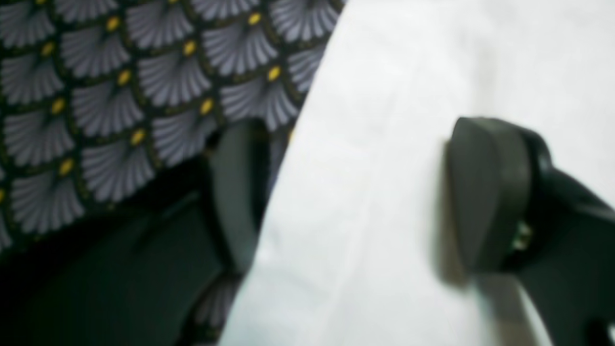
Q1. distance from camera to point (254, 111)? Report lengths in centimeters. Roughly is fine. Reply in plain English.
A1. The depth of point (254, 111) is 14 centimetres.

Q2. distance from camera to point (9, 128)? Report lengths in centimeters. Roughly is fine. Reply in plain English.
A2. The depth of point (9, 128) is 17 centimetres.

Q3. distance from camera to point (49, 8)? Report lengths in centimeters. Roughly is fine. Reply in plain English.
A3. The depth of point (49, 8) is 18 centimetres.

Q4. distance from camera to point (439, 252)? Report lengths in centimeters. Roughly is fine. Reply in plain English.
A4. The depth of point (439, 252) is 11 centimetres.

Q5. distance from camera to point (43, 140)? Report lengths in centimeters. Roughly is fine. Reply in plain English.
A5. The depth of point (43, 140) is 16 centimetres.

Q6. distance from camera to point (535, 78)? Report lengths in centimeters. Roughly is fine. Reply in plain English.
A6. The depth of point (535, 78) is 12 centimetres.

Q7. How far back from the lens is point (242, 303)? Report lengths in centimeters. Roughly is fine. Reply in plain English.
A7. Point (242, 303) has a depth from the camera of 12 centimetres.

